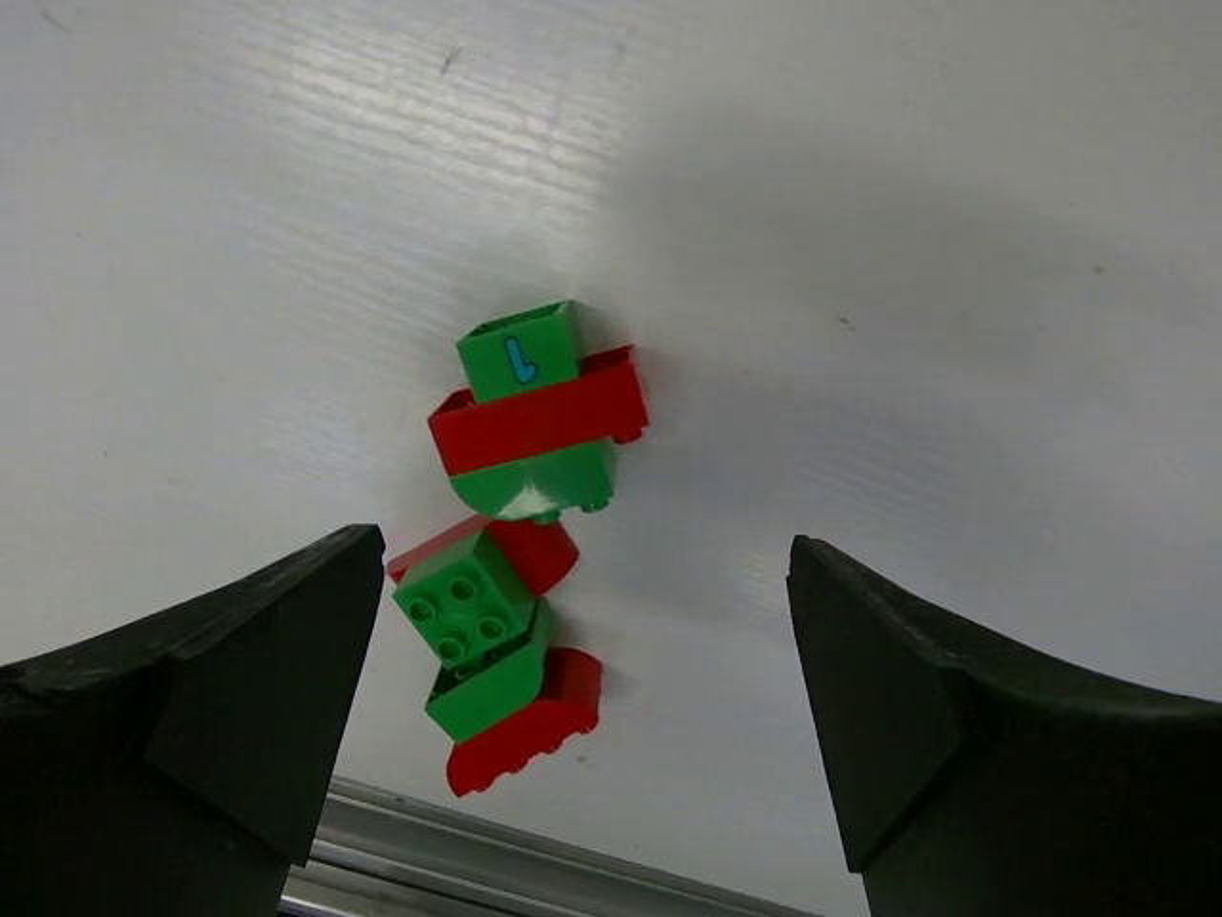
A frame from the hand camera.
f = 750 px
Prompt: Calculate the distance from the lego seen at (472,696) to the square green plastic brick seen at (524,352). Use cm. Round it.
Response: 12 centimeters

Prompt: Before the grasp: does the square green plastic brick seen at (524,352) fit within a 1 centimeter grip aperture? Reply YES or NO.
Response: NO

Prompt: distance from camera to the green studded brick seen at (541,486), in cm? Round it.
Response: 23 centimeters

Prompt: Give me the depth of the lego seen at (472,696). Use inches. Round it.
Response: 10 inches

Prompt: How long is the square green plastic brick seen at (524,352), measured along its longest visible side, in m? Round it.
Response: 0.03 meters

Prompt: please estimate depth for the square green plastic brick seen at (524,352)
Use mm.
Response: 213 millimeters

